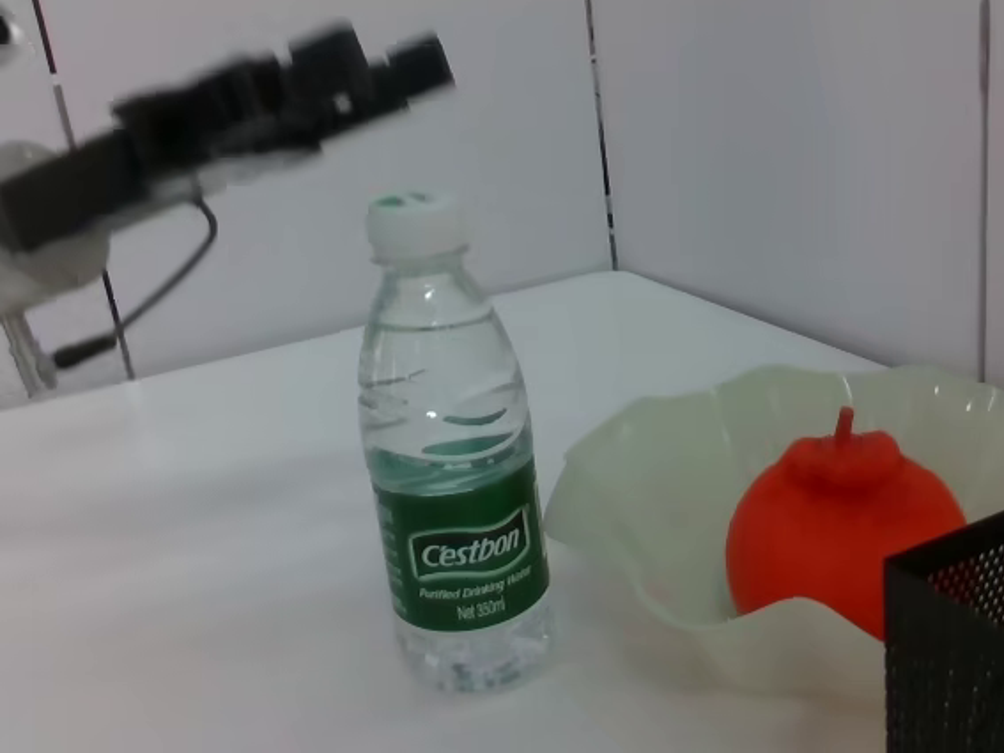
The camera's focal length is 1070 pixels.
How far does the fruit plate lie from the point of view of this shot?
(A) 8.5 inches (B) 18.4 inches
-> B
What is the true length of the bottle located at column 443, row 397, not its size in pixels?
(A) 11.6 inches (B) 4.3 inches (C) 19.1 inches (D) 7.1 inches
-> D
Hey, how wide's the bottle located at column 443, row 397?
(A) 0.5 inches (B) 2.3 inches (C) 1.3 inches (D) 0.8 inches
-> B
